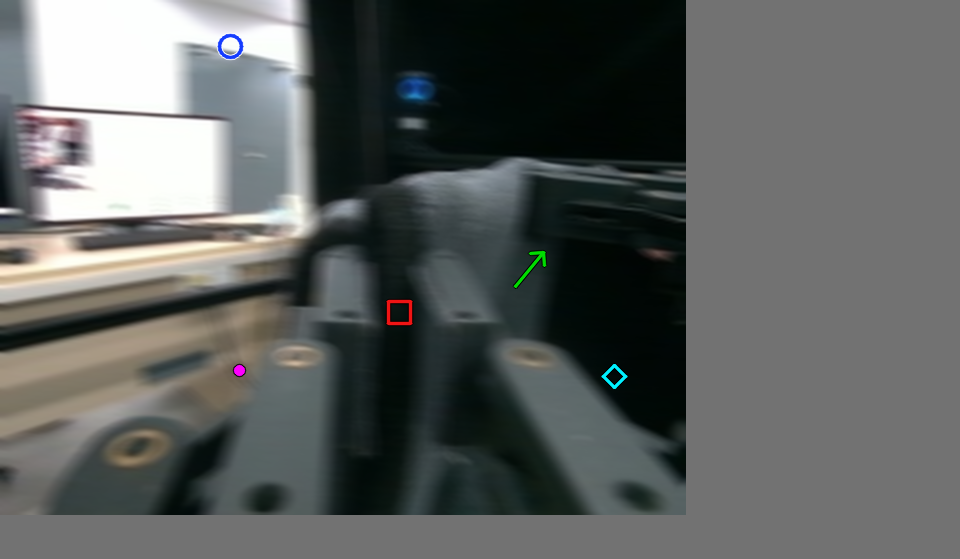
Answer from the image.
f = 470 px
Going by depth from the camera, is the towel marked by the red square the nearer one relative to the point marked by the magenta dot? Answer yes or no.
Yes.
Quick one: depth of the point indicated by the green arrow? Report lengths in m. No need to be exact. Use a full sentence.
The scene depth at the point indicated by the green arrow is 0.2 meters.
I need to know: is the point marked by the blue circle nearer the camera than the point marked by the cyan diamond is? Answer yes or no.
No.
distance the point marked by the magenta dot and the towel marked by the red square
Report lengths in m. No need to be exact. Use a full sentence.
The point marked by the magenta dot and the towel marked by the red square are 1.6 meters apart.
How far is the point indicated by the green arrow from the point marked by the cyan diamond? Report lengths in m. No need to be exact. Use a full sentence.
Between the point indicated by the green arrow and the point marked by the cyan diamond, the distance is 1.0 meters.
